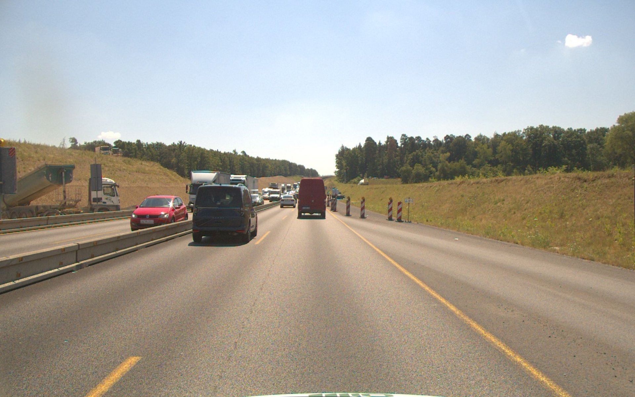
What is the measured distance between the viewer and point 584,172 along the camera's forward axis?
2749cm

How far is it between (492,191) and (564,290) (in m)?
29.4

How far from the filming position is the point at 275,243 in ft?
56.0

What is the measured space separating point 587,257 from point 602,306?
7.52m

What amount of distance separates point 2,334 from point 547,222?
23.1 metres

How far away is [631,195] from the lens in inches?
836

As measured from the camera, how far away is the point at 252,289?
868cm

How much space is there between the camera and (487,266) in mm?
12005

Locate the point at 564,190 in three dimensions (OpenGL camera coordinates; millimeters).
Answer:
(12330, 259, -27202)

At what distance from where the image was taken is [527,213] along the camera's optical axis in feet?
89.8

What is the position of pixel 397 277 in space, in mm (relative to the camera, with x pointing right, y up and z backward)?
(1436, -1508, -10231)

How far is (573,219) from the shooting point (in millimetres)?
22647

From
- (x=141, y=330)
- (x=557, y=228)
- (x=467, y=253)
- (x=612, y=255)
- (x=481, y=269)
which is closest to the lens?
(x=141, y=330)

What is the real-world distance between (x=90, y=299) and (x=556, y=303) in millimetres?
6854

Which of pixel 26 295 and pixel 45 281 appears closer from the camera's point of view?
pixel 26 295

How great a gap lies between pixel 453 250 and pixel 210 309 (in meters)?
9.86

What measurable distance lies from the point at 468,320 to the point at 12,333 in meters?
5.28

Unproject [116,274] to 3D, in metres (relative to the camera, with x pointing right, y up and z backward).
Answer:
(-3.93, -1.44, -10.19)

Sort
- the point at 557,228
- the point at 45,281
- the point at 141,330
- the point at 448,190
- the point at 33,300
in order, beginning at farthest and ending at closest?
1. the point at 448,190
2. the point at 557,228
3. the point at 45,281
4. the point at 33,300
5. the point at 141,330

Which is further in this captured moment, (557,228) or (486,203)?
(486,203)

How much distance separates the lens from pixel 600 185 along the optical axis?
2452 cm

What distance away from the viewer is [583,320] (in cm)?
678

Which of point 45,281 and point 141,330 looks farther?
point 45,281
